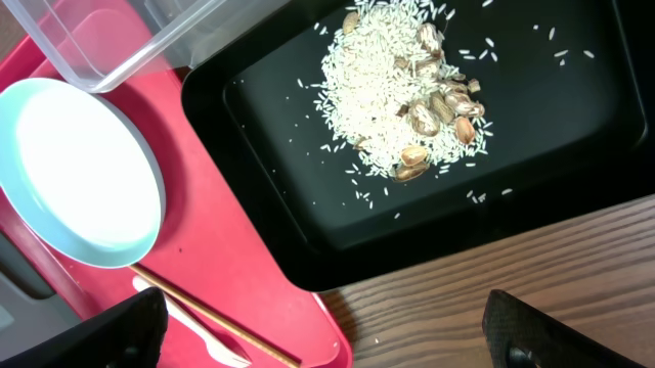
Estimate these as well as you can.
The side offset from the fingertips to the red tray near (210, 257) works out to 11cm left.
Ignoring sideways offset, the red tray near (210, 257) is ahead of the fingertips along the gripper's pointing direction by 19cm.
